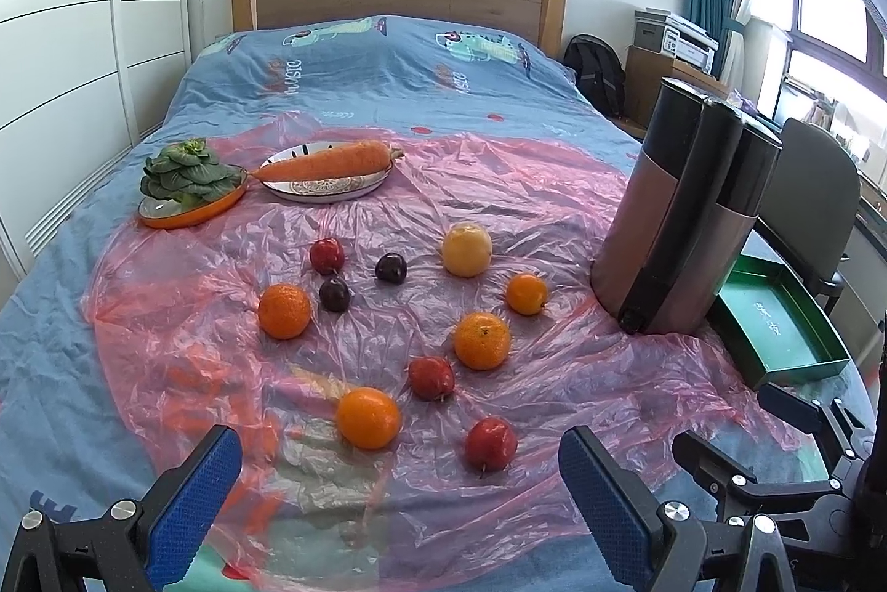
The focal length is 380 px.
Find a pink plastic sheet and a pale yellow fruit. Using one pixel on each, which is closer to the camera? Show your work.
Pink plastic sheet: at (321, 517), depth ≈ 19.9 cm
Pale yellow fruit: at (468, 247), depth ≈ 34.2 cm
Compare the depths: 19.9 < 34.2
Closer to the camera: pink plastic sheet
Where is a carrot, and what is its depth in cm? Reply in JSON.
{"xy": [358, 158], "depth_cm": 47.7}
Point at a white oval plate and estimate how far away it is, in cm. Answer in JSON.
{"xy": [321, 191], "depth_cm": 46.6}
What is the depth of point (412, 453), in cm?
23.1
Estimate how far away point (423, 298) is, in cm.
33.1
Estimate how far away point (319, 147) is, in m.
0.56
